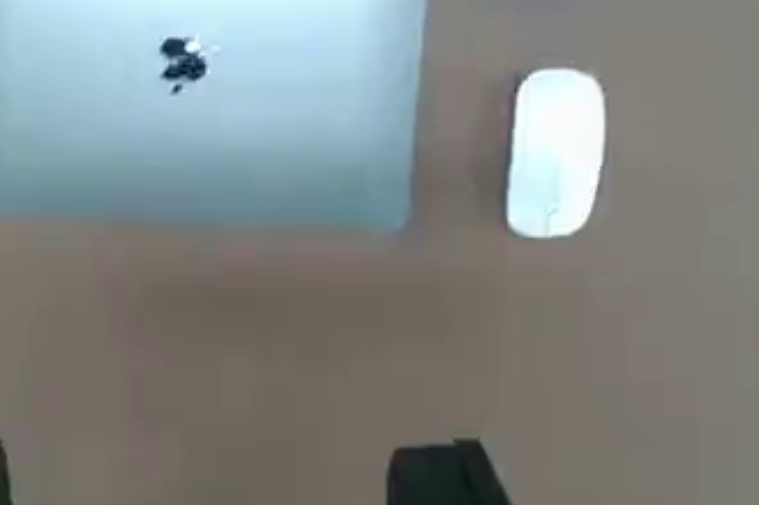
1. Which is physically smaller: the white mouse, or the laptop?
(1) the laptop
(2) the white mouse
2
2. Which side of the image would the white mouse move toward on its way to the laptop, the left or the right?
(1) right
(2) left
2
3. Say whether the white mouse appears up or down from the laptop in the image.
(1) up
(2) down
2
